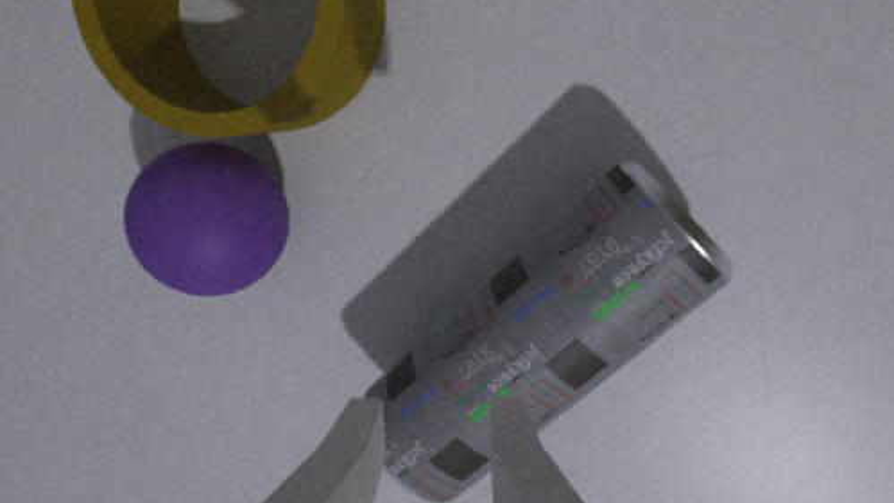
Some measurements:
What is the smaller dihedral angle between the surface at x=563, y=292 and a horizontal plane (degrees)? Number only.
24
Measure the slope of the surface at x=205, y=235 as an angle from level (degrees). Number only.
26
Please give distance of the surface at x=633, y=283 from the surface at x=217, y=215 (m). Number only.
0.135
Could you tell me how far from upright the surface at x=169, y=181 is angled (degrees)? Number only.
53
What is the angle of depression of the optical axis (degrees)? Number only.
74
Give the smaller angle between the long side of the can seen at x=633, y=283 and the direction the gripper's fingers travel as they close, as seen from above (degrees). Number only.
43
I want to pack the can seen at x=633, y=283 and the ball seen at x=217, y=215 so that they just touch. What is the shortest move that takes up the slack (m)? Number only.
0.058
